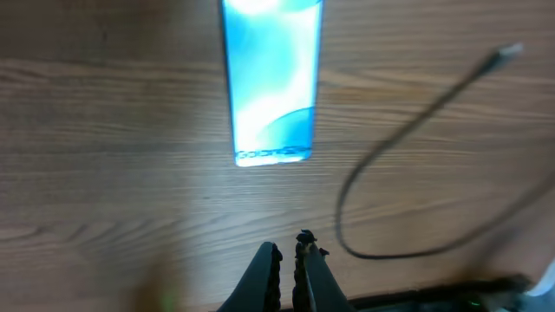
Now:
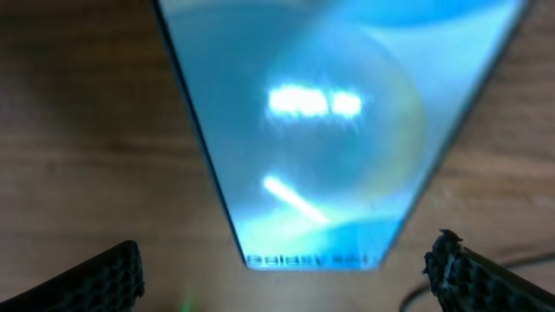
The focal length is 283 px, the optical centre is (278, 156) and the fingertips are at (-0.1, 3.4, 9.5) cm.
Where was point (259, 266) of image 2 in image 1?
[243, 161]
